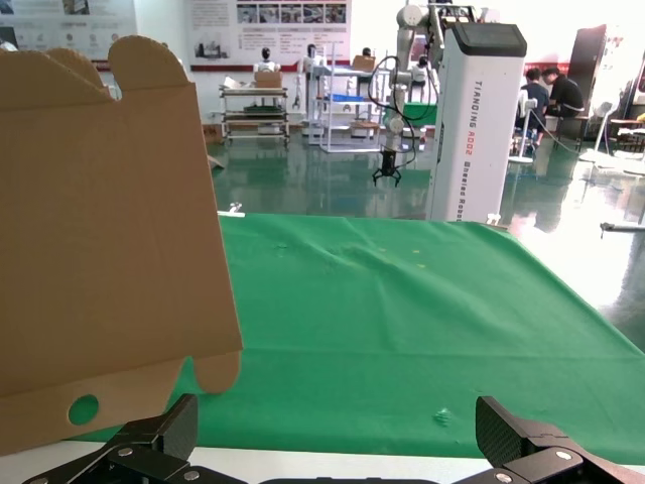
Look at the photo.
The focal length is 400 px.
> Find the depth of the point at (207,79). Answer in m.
5.330 metres.
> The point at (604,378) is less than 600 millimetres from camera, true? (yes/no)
yes
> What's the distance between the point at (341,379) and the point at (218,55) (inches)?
Estimated: 225.3 inches.
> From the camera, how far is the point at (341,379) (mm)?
387 millimetres.
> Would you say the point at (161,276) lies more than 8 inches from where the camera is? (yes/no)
yes
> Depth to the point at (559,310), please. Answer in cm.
I'd estimate 51.3 centimetres.
